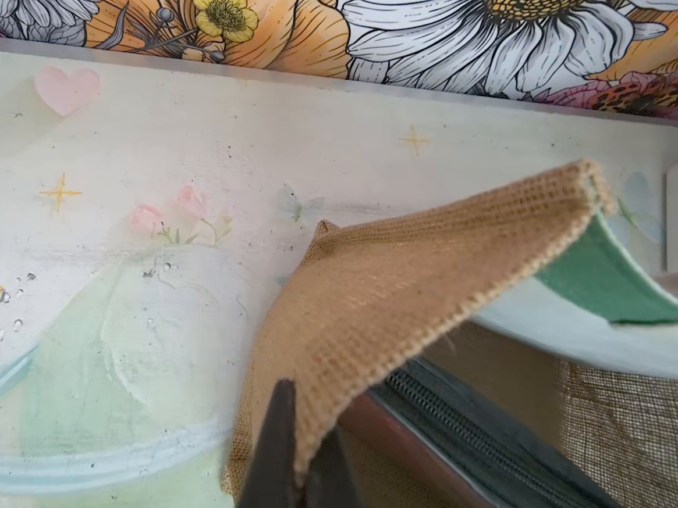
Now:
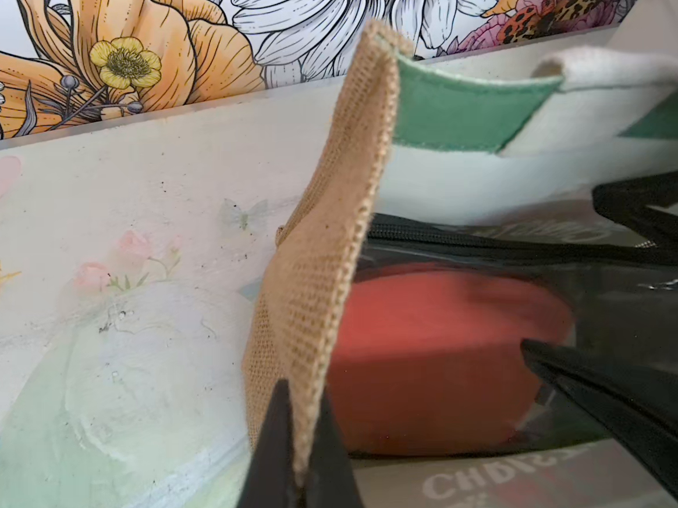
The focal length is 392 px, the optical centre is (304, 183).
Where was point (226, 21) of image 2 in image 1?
[336, 5]
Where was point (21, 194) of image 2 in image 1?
[95, 113]
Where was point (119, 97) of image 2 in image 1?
[205, 43]
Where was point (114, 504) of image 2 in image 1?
[128, 439]
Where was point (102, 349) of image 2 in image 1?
[143, 293]
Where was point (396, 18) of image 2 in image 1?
[500, 54]
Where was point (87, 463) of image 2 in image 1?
[110, 394]
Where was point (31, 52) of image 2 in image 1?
out of view
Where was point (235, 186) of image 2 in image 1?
[297, 173]
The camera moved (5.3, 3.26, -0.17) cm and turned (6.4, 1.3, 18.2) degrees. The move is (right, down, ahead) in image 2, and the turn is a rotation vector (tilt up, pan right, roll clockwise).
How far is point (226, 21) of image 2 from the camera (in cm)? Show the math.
In image 1: (336, 5)
Lens distortion: small, but non-square pixels can throw off triangulation
Depth by eye ≈ 37.5 cm
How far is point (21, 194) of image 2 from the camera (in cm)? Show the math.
In image 1: (95, 113)
Lens distortion: small
Corrected for the turn = (95, 113) rotated by (-6.4, -1.3, -18.2) degrees = (80, 227)
Disparity in x = 80 − 21 = 59 px
Pixels from centre = 80 − 304 = -224 px
Depth = (focal length × move right − pixels from centre × move ahead) ÷ disparity = (392 × 5.3 − (-224) × (-0.17)) ÷ 59 = (2077.6 − 38.08) ÷ 59 = 2039.52 ÷ 59 = 34.6 cm
